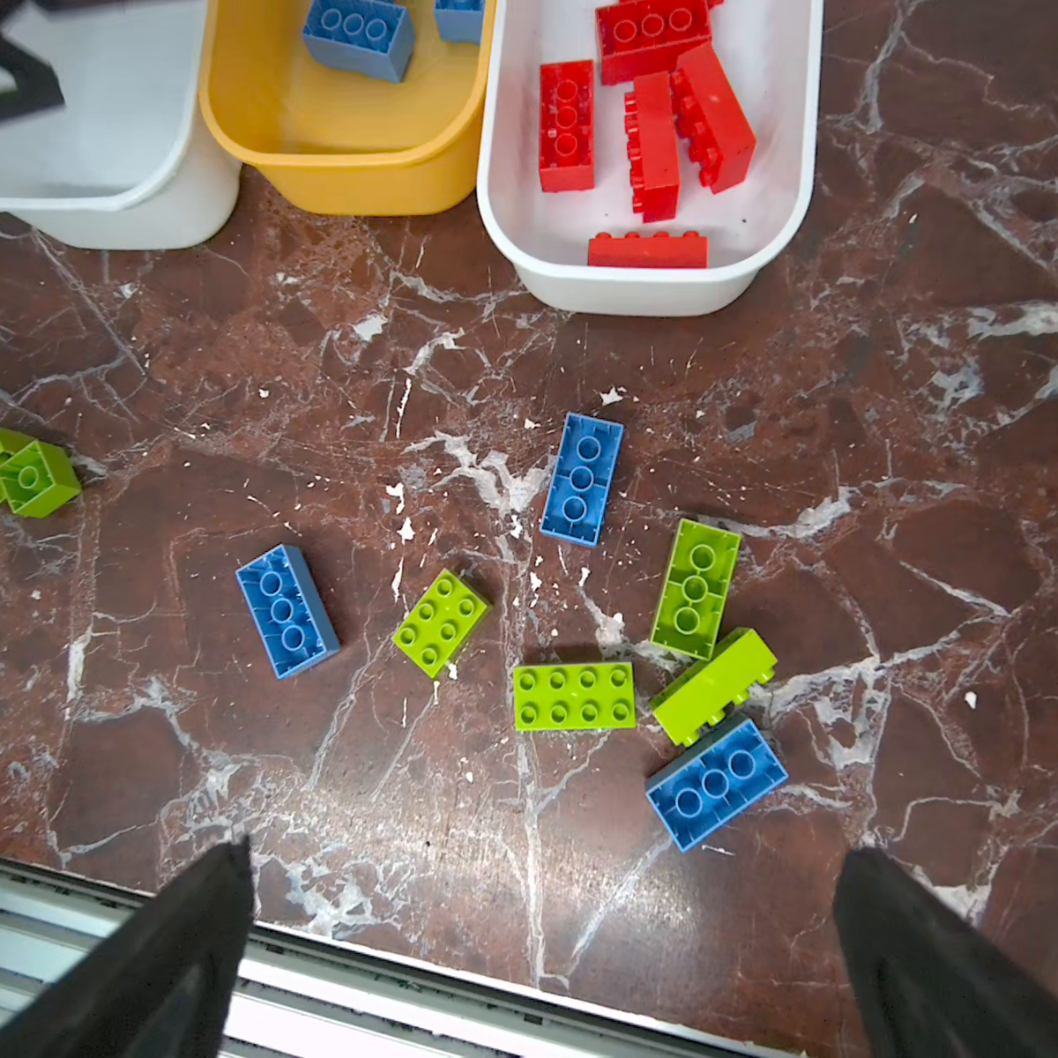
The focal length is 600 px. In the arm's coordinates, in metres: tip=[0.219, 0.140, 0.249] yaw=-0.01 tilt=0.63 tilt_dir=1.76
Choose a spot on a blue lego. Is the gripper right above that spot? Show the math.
Blue lego: at (725, 773)
Where the gripper would land: (588, 700)
Error right in the image ≈ 0.067 m
Error up in the image ≈ -0.033 m
Image right, in the arm's axes = (cos(yaw), sin(yaw)) = (cos(-0.01), sin(-0.01)) = (1.000, -0.010)
Image up, in the arm's axes = (-sin(yaw), cos(yaw)) = (0.010, 1.000)
Move = error right × image right + error up × image up = 0.067 × (1.000, -0.010) + (-0.033) × (0.010, 1.000) = (0.067, -0.034) m
New position = tip + move = (0.219, 0.140) + (0.067, -0.034) = (0.286, 0.106) m
Length of the move = √(0.067² + (-0.034)²) = 0.075 m
Lined up (within 0.02 m)? 0.075 ≥ 0.02, so no
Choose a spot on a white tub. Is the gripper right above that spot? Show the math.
White tub: at (542, 226)
Where the gripper would land: (588, 700)
Error right in the image ≈ -0.025 m
Error up in the image ≈ 0.261 m
Image right, in the arm's axes = (cos(yaw), sin(yaw)) = (cos(-0.01), sin(-0.01)) = (1.000, -0.010)
Image up, in the arm's axes = (-sin(yaw), cos(yaw)) = (0.010, 1.000)
Move = error right × image right + error up × image up = -0.025 × (1.000, -0.010) + 0.261 × (0.010, 1.000) = (-0.022, 0.261) m
New position = tip + move = (0.219, 0.140) + (-0.022, 0.261) = (0.197, 0.401) m
Length of the move = √((-0.022)² + 0.261²) = 0.262 m
Lined up (within 0.02 m)? 0.262 ≥ 0.02, so no
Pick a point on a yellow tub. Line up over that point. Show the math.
Yellow tub: at (383, 126)
Where the gripper would land: (588, 700)
Error right in the image ≈ -0.126 m
Error up in the image ≈ 0.335 m
Image right, in the arm's axes = (cos(yaw), sin(yaw)) = (cos(-0.01), sin(-0.01)) = (1.000, -0.010)
Image up, in the arm's axes = (-sin(yaw), cos(yaw)) = (0.010, 1.000)
Move = error right × image right + error up × image up = -0.126 × (1.000, -0.010) + 0.335 × (0.010, 1.000) = (-0.123, 0.336) m
New position = tip + move = (0.219, 0.140) + (-0.123, 0.336) = (0.096, 0.476) m
Length of the move = √((-0.123)² + 0.336²) = 0.358 m
Lined up before the move (within 0.02 m)? 0.358 ≥ 0.02, so no
